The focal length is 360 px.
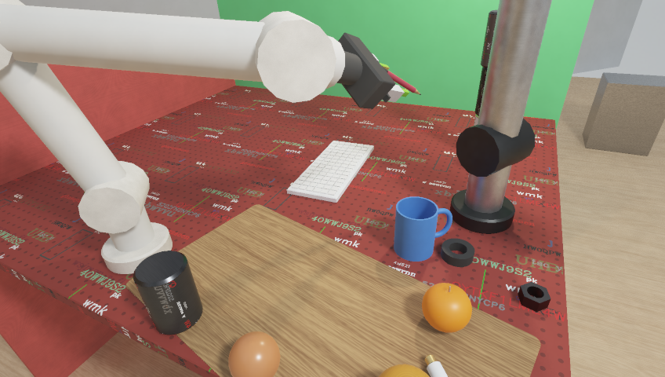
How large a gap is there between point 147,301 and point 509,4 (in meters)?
0.688

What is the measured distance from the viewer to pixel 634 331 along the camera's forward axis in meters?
1.331

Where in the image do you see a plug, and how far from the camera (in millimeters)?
(434, 367), 475 millimeters

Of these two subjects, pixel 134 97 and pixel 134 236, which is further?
pixel 134 97

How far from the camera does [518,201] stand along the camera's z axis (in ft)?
2.700

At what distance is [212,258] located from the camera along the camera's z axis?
2.300ft

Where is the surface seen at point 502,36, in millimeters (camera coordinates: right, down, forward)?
(268, -240, 576)

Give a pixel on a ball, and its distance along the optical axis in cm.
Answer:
(254, 356), 45.2 cm

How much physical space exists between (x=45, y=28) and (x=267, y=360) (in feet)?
1.615

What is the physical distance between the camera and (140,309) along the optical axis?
604mm

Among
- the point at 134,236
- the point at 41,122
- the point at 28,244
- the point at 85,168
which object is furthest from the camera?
the point at 28,244

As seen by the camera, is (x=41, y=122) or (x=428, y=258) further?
(x=428, y=258)

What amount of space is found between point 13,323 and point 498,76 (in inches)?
56.85

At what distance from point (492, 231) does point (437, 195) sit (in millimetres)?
165

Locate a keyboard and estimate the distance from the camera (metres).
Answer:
(332,171), 0.944 metres

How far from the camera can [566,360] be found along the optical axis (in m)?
0.497

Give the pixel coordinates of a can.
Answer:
[168, 291]

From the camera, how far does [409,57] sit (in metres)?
1.328

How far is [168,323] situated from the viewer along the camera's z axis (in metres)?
0.539

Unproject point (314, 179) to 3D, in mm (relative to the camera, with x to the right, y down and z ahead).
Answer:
(-44, -23, 913)

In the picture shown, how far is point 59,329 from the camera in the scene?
1219 mm
